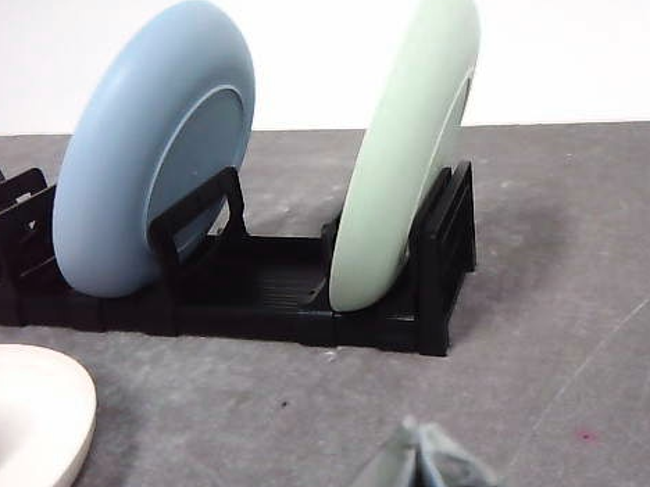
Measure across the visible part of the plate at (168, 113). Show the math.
Actual size ≈ 18.0 cm
Opposite edges: (61, 268), (238, 29)
Size in the image = √((238 − 61)² + (268 − 29)²) = 297 px
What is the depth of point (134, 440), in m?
0.33
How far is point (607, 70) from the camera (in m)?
0.70
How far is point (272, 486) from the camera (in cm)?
29.4
